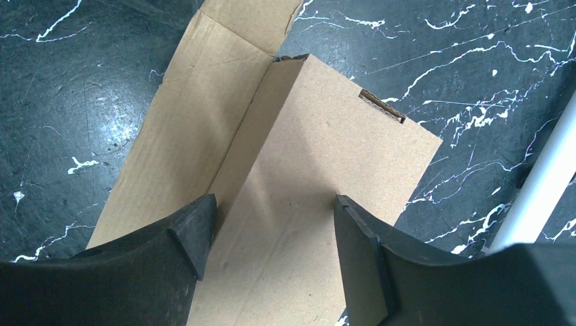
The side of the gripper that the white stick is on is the right.
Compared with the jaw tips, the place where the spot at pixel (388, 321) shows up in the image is lower.
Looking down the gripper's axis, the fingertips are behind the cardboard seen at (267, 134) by 1.4 cm.
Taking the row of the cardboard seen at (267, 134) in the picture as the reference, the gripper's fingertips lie below it.
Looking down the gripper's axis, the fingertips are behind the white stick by 6.2 cm.
